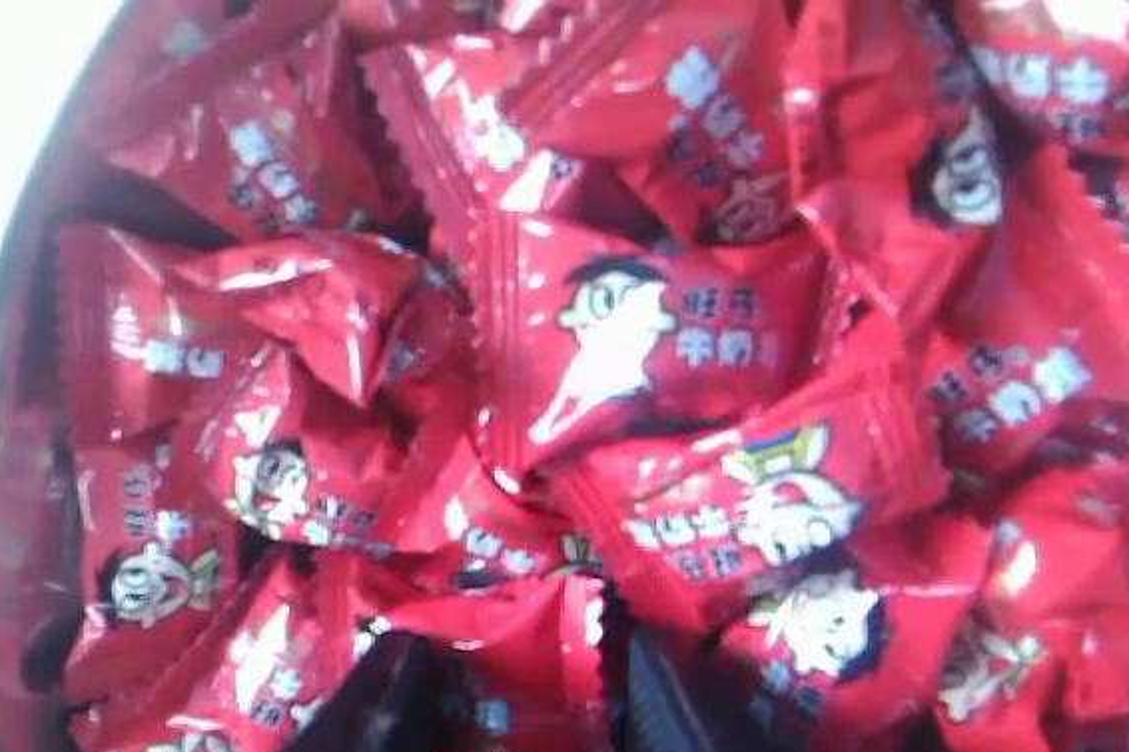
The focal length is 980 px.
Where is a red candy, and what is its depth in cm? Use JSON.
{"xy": [629, 338], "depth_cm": 10.5}
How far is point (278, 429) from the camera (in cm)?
12.5
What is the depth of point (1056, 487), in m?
0.099
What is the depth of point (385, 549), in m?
0.127
